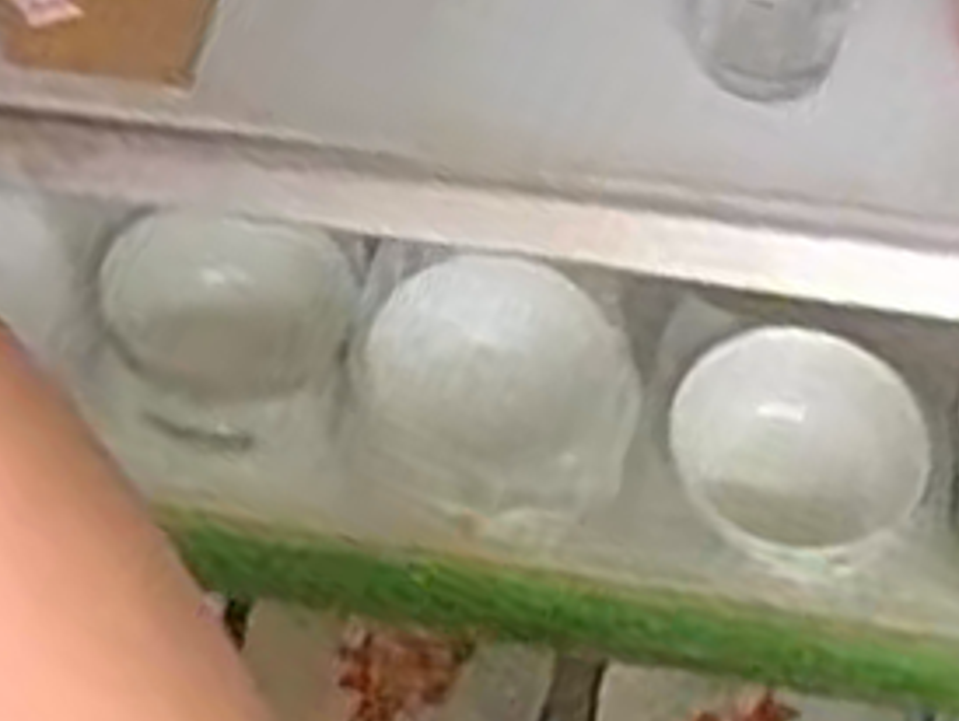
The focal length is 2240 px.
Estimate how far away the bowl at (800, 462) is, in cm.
103.2
